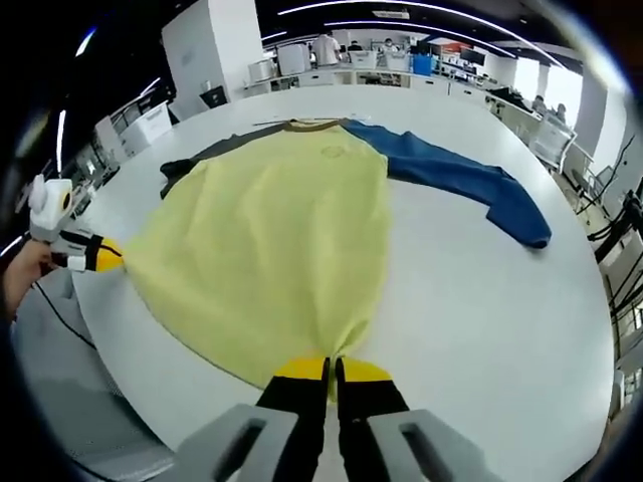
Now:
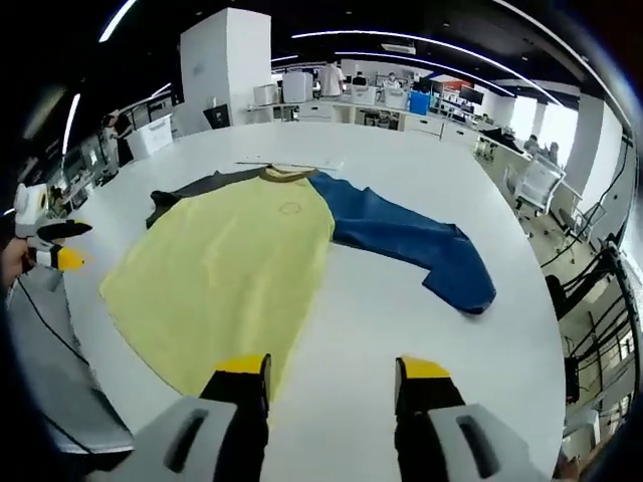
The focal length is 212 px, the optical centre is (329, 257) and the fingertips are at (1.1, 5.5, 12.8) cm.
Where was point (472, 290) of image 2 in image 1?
[532, 225]
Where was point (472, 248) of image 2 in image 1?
[521, 188]
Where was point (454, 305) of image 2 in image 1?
[518, 239]
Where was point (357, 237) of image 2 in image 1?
[415, 172]
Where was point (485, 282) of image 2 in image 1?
[541, 219]
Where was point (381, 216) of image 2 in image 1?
[429, 156]
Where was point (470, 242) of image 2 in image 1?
[518, 182]
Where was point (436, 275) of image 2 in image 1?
[496, 209]
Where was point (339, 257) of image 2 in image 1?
[401, 193]
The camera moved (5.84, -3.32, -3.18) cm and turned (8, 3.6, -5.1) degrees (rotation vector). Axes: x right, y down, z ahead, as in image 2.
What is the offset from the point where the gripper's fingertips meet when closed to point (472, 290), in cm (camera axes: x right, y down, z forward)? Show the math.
Match in image 1: (532, 225)
Lens distortion: too large to triangulate
Estimated depth ≈ 21.1 cm
Right of the camera ≈ 17.2 cm
Down from the camera ≈ 3.9 cm
Offset = (right, down, depth) - fingertips = (17.2, 3.9, 21.1) - (1.1, 5.5, 12.8) = (16.1, -1.6, 8.3) cm
Would closing now pinch that exact spot? no
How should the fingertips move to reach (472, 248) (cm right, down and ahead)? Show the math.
Match in image 1: (521, 188)
Lens distortion: too large to triangulate
Estimated depth ≈ 25.0 cm
Right of the camera ≈ 20.1 cm
Down from the camera ≈ -1.3 cm
Offset = (right, down, depth) - fingertips = (20.1, -1.3, 25.0) - (1.1, 5.5, 12.8) = (19.0, -6.8, 12.2) cm
Would closing now pinch that exact spot? no
